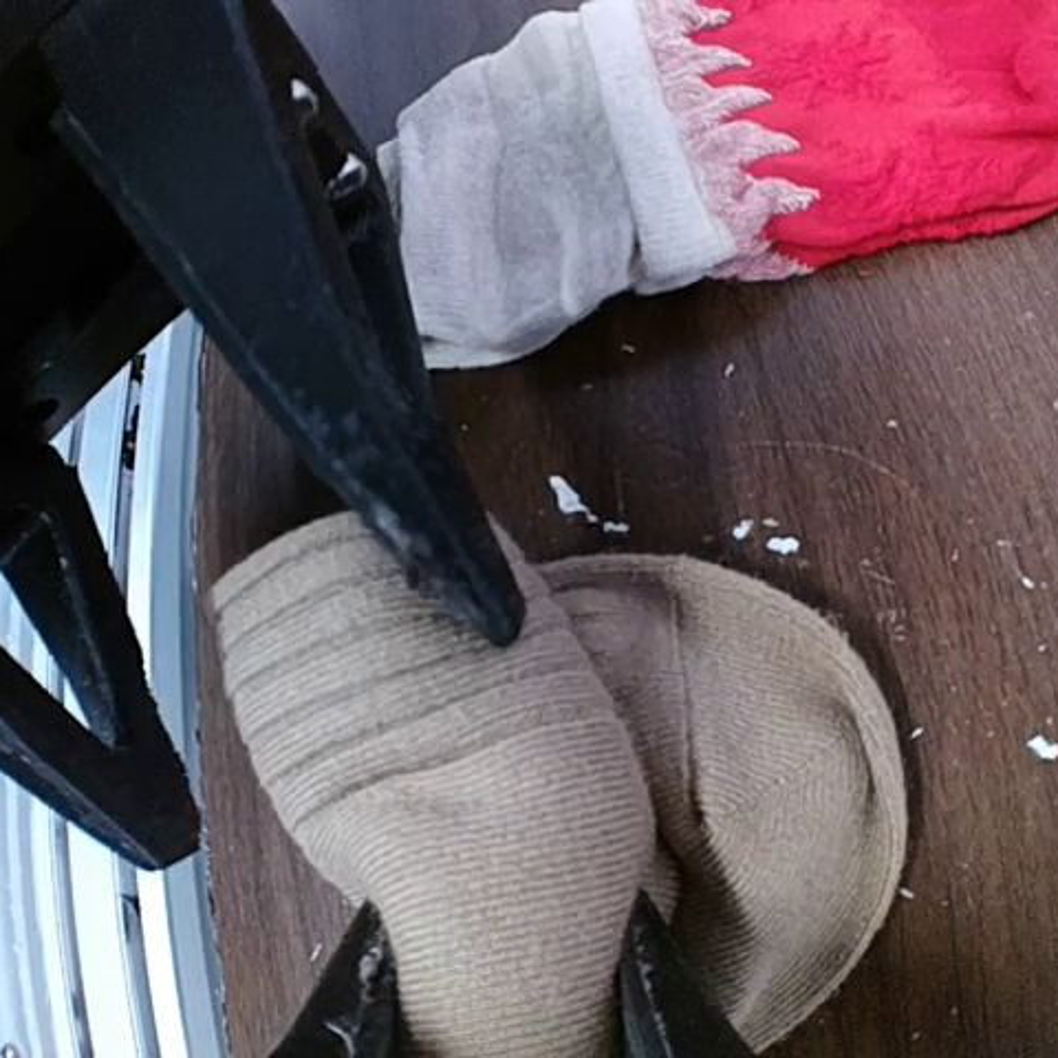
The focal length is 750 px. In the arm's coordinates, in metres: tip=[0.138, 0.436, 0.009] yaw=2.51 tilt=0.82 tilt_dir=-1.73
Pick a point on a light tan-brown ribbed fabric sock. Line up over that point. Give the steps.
Light tan-brown ribbed fabric sock: pixel (461, 781)
Going straight down, the gripper lands at: (510, 925)
Error right in the picture ≈ 0.005 m, ignoring height (the point only appears left of the landing spot because of the viewpoint)
Error up in the picture ≈ 0.021 m
Picture right, in the arm's axes = (cos(yaw), sin(yaw)) = (cos(2.51), sin(2.51)) = (-0.807, 0.590)
Picture up, in the arm's axes = (-sin(yaw), cos(yaw)) = (-0.590, -0.807)
Move = error right * picture right + error up * picture up = 0.005 * (-0.807, 0.590) + 0.021 * (-0.590, -0.807) = (-0.016, -0.014) m
New position = tip + move = (0.138, 0.436) + (-0.016, -0.014) = (0.122, 0.422) m
Distance to move = sqrt((-0.016)^2 + (-0.014)^2) = 0.021 m
Lined up before moving (within 0.02 m)? 0.021 >= 0.02, so no
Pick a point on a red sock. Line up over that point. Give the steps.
Red sock: pixel (942, 120)
Going straight down, the gripper lands at: (510, 925)
Error right in the picture ≈ 0.079 m
Error up in the picture ≈ 0.111 m
Picture right, in the arm's axes = (cos(yaw), sin(yaw)) = (cos(2.51), sin(2.51)) = (-0.807, 0.590)
Picture up, in the arm's axes = (-sin(yaw), cos(yaw)) = (-0.590, -0.807)
Move = error right * picture right + error up * picture up = 0.079 * (-0.807, 0.590) + 0.111 * (-0.590, -0.807) = (-0.129, -0.043) m
New position = tip + move = (0.138, 0.436) + (-0.129, -0.043) = (0.009, 0.393) m
Distance to move = sqrt((-0.129)^2 + (-0.043)^2) = 0.136 m
Lined up before moving (within 0.02 m)? 0.136 >= 0.02, so no
